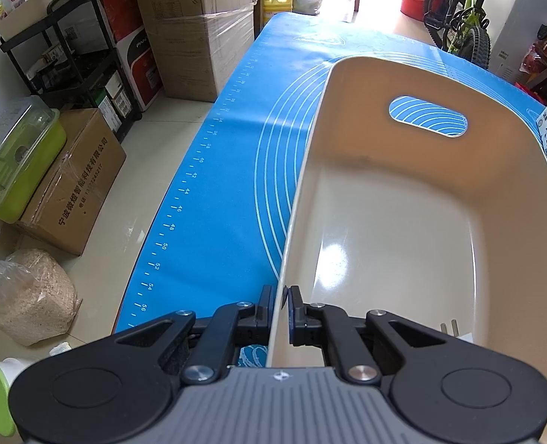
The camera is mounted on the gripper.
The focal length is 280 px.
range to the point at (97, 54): 0.666m.
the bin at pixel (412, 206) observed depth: 0.249m.
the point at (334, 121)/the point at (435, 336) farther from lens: The point at (334, 121).
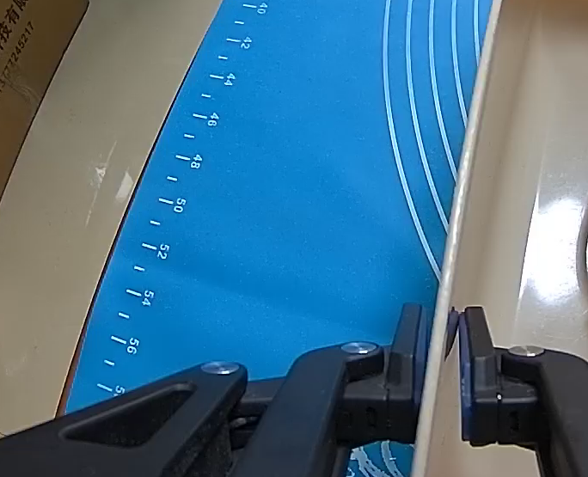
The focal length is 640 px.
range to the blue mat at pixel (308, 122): 0.255m.
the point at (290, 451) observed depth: 0.073m.
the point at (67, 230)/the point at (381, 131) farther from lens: The point at (67, 230).
